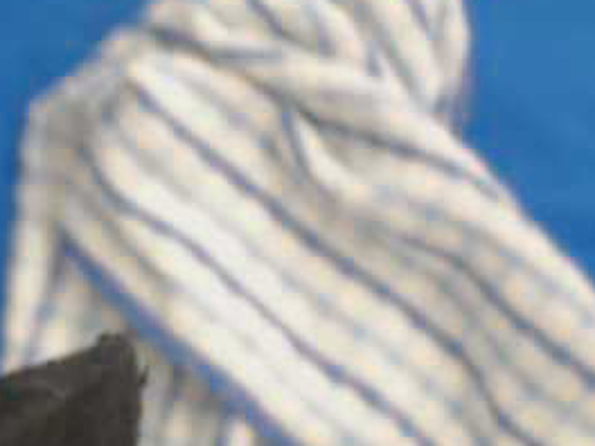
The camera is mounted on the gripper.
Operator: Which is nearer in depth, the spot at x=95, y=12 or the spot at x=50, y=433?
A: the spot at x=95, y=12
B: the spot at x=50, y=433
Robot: B
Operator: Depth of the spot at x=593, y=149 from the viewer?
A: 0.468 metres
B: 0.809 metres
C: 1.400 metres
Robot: A
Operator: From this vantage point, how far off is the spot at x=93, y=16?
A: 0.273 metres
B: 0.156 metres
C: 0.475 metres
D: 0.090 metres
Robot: C
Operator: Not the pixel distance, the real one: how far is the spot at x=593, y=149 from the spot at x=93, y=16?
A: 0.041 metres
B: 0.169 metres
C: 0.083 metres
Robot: B
